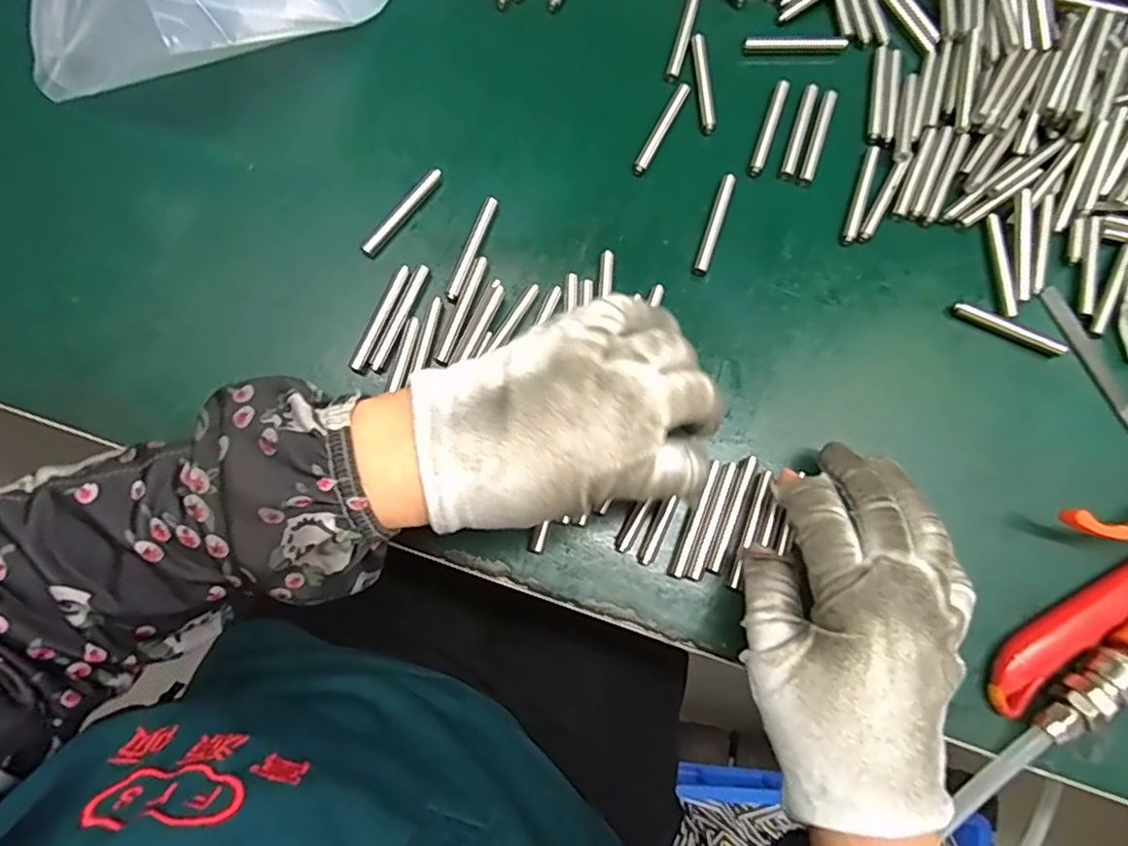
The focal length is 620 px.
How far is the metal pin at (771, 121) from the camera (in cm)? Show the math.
Edge pixels: (784, 79), (752, 176)
Real span ≈ 5.6 cm
Span in pixels = √((784 − 752)² + (176 − 79)²) = 102 px
Depth = focal length × real span / span in pixels = 620 × 5.6 / 102 = 34.0 cm
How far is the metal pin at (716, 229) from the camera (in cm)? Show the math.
Edge pixels: (731, 173), (698, 275)
Real span ≈ 5.7 cm
Span in pixels = √((731 − 698)² + (275 − 173)²) = 107 px
Depth = focal length × real span / span in pixels = 620 × 5.7 / 107 = 33.0 cm
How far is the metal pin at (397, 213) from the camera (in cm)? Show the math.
Edge pixels: (440, 170), (364, 254)
Real span ≈ 6.0 cm
Span in pixels = √((440 − 364)² + (254 − 170)²) = 113 px
Depth = focal length × real span / span in pixels = 620 × 6.0 / 113 = 32.9 cm
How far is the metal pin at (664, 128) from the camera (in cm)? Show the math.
Edge pixels: (686, 83), (635, 175)
Real span ≈ 5.7 cm
Span in pixels = √((686 − 635)² + (175 − 83)²) = 105 px
Depth = focal length × real span / span in pixels = 620 × 5.7 / 105 = 33.7 cm
